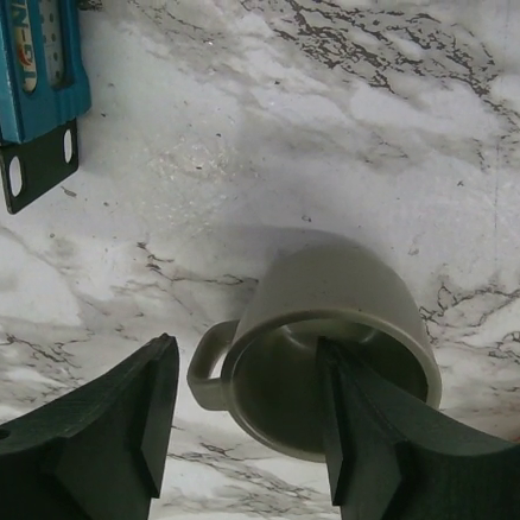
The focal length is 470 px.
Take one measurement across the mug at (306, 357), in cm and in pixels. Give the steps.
Actual size ≈ 8.0 cm
Edge pixels: (203, 408), (416, 305)
Size in the image = √((416 − 203)² + (408 − 305)²) = 237 px
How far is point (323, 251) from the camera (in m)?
0.166
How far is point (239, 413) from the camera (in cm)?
15.2
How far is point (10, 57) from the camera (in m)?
0.112
